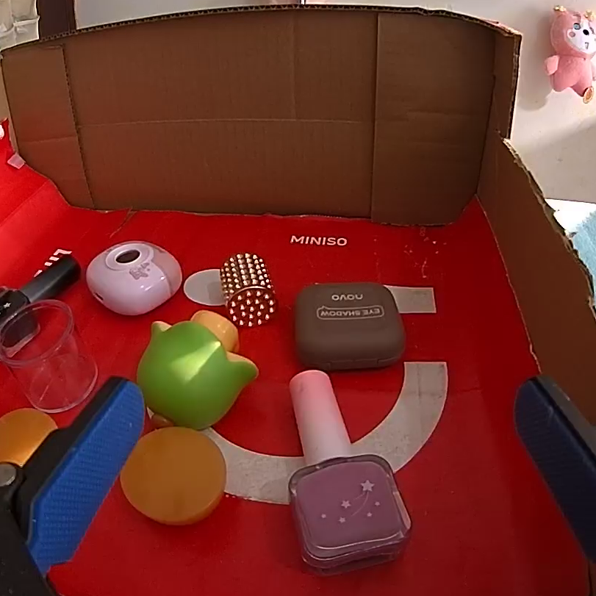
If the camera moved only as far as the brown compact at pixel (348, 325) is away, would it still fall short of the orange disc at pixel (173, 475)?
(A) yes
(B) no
(B) no
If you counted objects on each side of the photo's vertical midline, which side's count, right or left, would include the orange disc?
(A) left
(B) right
(A) left
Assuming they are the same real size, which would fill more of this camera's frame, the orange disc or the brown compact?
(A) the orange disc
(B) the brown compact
(A) the orange disc
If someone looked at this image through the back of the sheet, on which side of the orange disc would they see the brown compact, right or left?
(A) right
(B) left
(B) left
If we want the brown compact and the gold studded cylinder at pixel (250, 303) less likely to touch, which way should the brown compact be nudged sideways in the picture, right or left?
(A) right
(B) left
(A) right
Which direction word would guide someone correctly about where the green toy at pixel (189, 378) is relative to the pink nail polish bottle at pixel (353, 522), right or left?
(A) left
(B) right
(A) left
